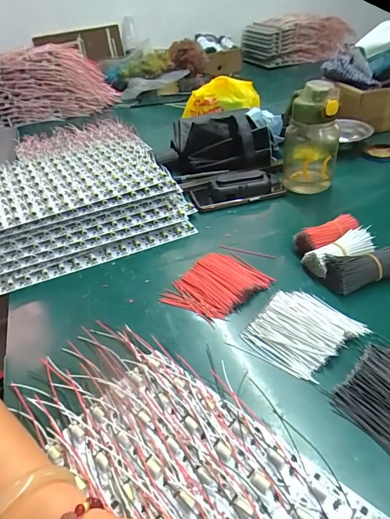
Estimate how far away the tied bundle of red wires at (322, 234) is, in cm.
48.4
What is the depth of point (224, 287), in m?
0.433
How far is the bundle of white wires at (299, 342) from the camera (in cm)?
36.9
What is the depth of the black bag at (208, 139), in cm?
70.3
